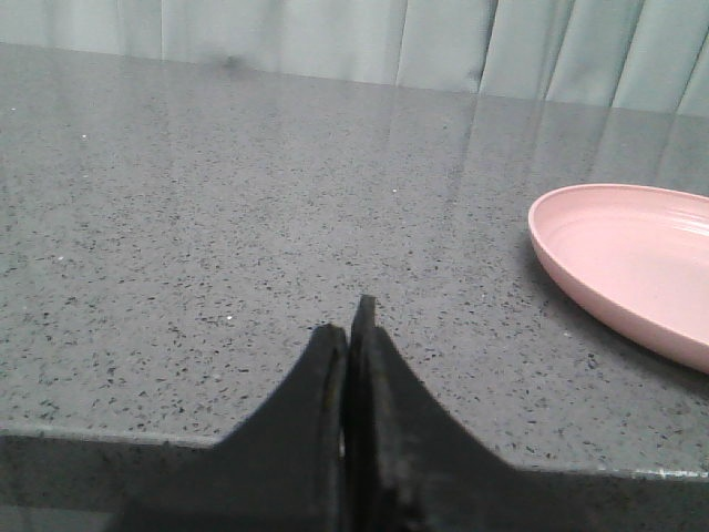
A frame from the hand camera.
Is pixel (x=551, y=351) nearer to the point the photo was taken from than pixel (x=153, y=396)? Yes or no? no
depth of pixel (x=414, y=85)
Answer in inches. It's about 29.8 inches away.
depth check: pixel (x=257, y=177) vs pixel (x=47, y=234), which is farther Pixel (x=257, y=177), it's more distant.
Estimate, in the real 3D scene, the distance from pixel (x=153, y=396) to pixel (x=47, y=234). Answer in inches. Approximately 5.9 inches.
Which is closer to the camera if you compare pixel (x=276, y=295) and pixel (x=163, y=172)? Should be pixel (x=276, y=295).
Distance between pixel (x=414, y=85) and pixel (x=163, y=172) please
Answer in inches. Around 18.0 inches, point to point.
